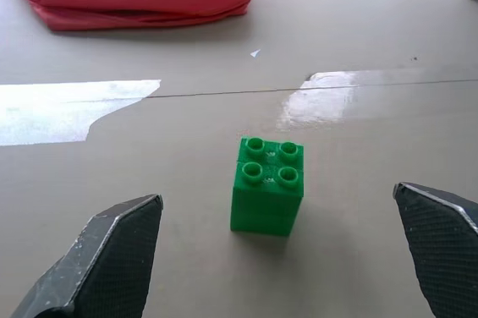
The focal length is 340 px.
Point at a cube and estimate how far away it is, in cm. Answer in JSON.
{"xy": [266, 191], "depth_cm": 13.9}
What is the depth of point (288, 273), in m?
0.153
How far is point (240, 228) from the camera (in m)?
0.164
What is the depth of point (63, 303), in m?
0.056
